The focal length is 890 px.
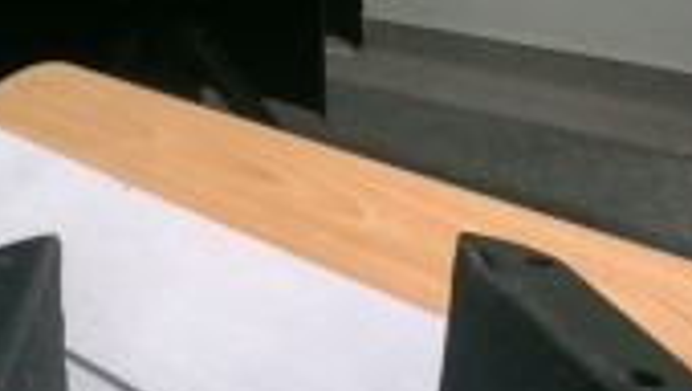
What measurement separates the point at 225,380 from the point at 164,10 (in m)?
1.12

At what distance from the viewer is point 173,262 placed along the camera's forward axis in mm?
365

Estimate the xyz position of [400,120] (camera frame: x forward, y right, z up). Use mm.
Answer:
(1712, 93, 138)

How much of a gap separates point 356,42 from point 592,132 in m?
0.55

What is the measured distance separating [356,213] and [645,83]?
1.36m

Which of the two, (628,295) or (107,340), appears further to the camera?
(628,295)

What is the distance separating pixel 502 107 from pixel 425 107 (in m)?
0.14

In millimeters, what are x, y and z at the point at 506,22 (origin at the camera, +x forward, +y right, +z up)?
(1749, 285, 317)

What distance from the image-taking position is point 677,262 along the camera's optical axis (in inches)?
14.87

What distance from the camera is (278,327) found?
33.1 cm

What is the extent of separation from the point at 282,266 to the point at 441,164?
124.4 cm

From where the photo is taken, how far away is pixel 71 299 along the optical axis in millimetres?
348

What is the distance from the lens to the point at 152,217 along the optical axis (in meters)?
0.39

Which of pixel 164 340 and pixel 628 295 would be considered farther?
pixel 628 295

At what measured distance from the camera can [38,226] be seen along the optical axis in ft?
1.28

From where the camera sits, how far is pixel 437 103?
174.9 centimetres

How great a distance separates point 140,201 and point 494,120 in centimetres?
134.2

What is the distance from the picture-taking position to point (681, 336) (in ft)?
1.13

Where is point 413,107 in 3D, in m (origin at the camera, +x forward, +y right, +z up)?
(1.745, 0.117, 0.163)

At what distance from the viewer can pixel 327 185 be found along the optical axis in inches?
17.24
